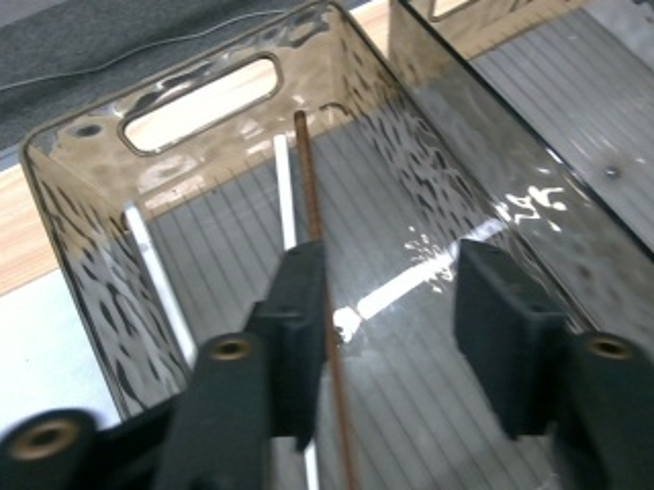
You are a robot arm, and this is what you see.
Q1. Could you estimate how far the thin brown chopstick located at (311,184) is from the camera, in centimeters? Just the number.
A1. 25.7

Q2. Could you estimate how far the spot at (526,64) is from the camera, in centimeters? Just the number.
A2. 27.7

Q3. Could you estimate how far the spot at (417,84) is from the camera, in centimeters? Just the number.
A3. 23.8

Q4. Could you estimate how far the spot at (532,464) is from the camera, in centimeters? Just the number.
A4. 19.8

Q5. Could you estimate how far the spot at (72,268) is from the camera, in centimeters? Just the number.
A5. 17.6

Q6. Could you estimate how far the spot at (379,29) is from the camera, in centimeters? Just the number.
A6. 29.8

